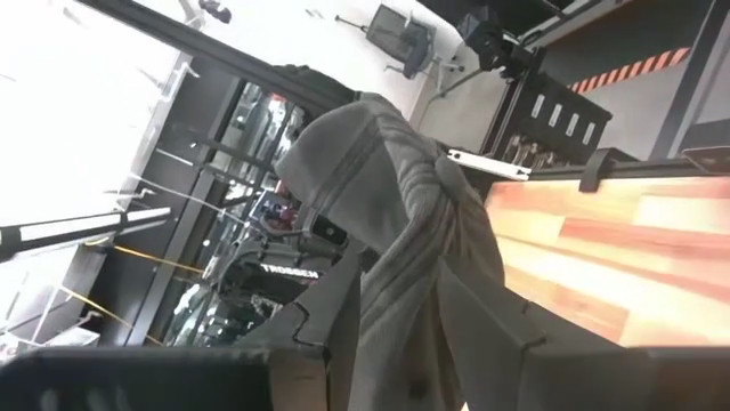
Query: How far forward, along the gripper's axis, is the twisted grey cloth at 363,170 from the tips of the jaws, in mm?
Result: 98 mm
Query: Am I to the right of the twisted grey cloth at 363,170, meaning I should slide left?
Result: Yep
